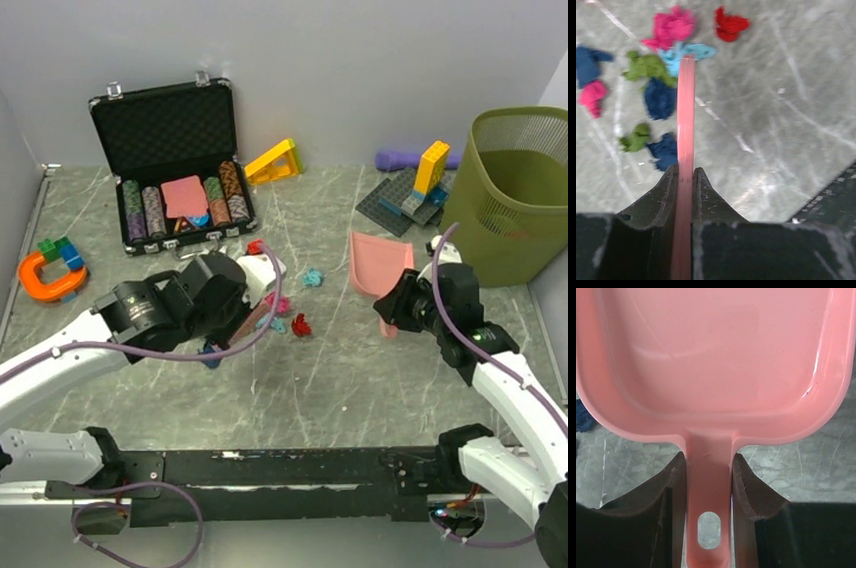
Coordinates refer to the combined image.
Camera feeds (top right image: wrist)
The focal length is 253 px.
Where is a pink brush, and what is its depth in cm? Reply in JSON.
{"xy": [686, 117], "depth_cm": 14.3}
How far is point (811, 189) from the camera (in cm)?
34.2
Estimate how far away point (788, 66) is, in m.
0.327
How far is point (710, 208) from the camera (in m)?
0.086
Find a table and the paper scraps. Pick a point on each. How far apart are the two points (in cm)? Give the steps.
Table: pixel (814, 93), depth ≈ 32.7 cm
Paper scraps: pixel (659, 98), depth ≈ 34.0 cm
Offset across the image ≈ 20.3 cm
Depth offset = 34.0 − 32.7 = 1.3 cm
Distance = √(offset across the image² + depth offset²) = √(20.3² + 1.3²) = 20.3 cm
